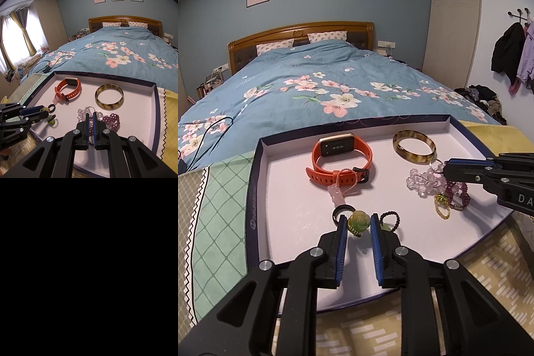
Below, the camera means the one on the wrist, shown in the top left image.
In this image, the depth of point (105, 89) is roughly 19 cm.
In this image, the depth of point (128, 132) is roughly 12 cm.
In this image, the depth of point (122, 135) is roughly 12 cm.
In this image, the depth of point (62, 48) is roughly 104 cm.
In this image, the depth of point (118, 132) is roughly 12 cm.
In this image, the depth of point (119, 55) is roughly 45 cm.
